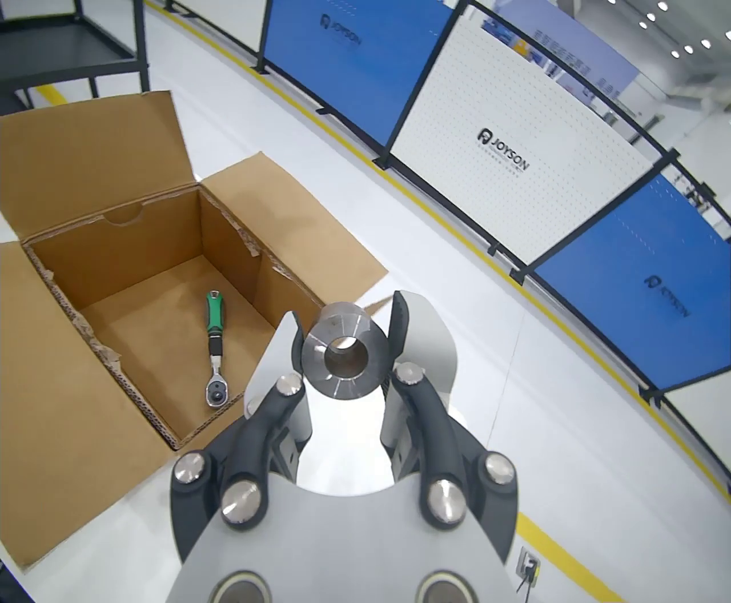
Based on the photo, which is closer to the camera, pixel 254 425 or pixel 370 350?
pixel 254 425

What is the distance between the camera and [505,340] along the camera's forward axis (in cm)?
171.5

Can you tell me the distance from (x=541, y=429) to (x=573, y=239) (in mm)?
1356

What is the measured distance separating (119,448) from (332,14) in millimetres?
2891

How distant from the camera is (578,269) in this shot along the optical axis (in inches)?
78.45

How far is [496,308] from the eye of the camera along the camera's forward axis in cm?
186.6

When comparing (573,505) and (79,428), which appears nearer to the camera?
(79,428)

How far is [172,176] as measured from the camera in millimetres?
382

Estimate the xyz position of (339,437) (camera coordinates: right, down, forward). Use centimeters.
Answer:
(-3.2, 22.2, 45.7)

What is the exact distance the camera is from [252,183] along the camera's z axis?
432 millimetres

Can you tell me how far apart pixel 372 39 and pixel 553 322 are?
98.91 inches

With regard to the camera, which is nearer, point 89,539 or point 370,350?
point 370,350

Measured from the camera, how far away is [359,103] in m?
2.208

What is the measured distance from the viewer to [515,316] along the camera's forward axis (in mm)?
1893

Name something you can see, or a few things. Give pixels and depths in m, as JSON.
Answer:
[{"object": "grey metal cylinder", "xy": [342, 357], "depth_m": 0.118}, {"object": "box", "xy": [69, 354], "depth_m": 0.240}]

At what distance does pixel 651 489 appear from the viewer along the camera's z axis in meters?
1.526

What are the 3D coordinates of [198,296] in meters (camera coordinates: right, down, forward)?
(-0.283, -0.012, 0.482)

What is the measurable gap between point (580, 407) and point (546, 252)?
43.60 inches
